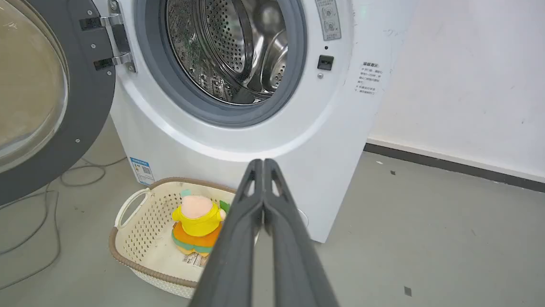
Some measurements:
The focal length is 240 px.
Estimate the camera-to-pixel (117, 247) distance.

45.0 cm

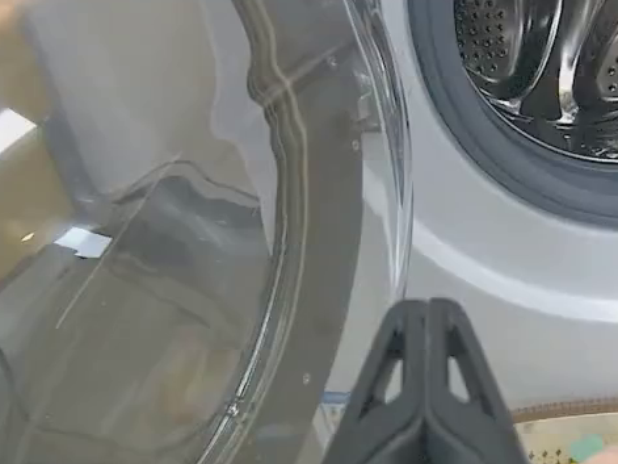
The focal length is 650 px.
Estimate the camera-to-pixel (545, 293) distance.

50.3 cm

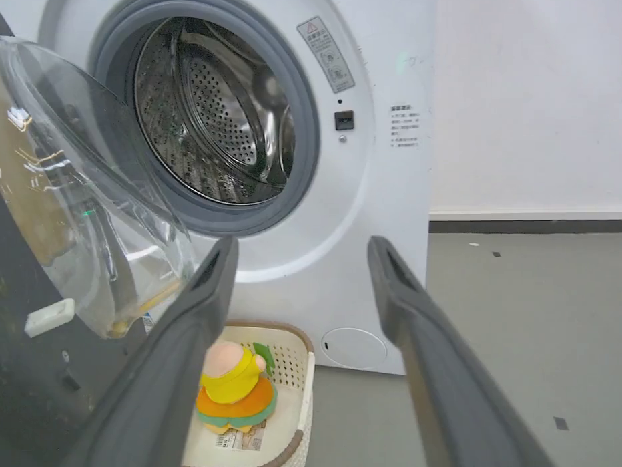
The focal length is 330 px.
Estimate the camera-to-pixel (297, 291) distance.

53.0 cm

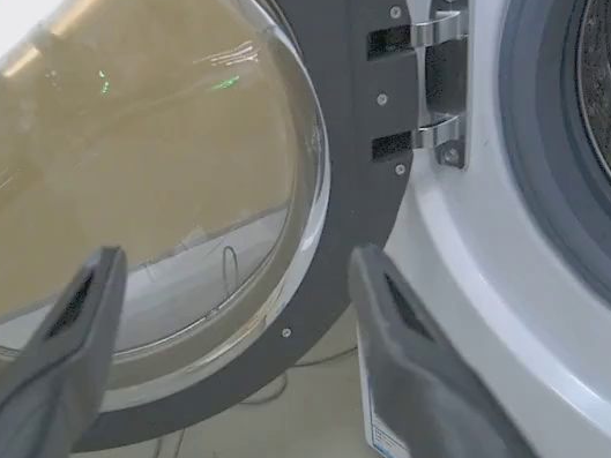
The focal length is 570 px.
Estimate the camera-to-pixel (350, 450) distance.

72.5 cm

